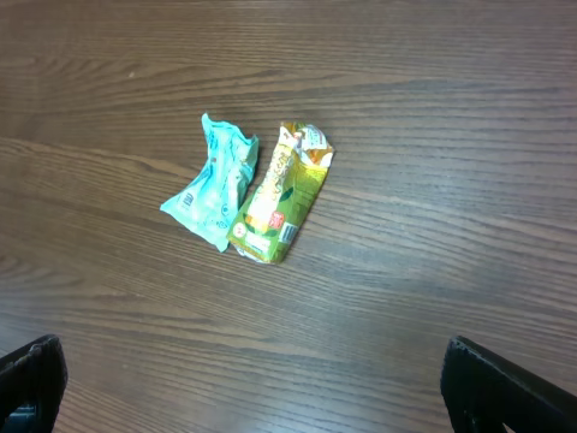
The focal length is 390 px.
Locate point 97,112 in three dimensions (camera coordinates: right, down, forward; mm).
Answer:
(-250, -137, 488)

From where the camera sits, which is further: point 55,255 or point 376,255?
point 55,255

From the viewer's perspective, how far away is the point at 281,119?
42.4 cm

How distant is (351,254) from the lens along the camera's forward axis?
39.2 centimetres

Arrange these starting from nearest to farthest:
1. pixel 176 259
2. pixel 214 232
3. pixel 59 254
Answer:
pixel 214 232 → pixel 176 259 → pixel 59 254

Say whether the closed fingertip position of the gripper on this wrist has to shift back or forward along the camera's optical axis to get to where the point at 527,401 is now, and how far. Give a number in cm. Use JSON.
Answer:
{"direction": "back", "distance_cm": 2.4}

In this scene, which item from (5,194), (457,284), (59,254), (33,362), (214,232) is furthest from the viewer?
(5,194)

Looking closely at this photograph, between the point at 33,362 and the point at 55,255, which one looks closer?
the point at 33,362

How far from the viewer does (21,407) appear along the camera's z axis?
0.242 feet

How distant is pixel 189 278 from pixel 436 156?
0.286m

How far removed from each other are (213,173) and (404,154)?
192mm

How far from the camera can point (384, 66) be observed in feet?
1.328

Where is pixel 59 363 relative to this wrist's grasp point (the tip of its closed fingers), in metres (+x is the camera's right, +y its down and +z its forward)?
(-0.046, 0.001, -0.005)

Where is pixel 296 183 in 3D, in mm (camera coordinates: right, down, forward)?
(7, -32, 378)

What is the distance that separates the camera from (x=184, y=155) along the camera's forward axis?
17.67 inches

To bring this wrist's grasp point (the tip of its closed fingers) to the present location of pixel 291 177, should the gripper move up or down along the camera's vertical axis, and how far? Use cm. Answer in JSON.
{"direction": "up", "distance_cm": 7.2}

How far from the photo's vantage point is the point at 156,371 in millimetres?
428

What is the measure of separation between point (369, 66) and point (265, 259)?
0.224m

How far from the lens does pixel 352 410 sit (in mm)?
376

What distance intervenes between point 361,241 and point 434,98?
0.155m

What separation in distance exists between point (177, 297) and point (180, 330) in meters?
0.036

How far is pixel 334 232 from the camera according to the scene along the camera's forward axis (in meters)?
0.398

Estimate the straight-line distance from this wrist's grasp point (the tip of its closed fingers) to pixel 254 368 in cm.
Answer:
33.3

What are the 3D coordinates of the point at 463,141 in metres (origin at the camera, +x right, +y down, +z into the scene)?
(0.162, -0.070, 0.379)

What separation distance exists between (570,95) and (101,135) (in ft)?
1.645

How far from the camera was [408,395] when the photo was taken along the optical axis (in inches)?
14.41

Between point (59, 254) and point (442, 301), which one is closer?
point (442, 301)
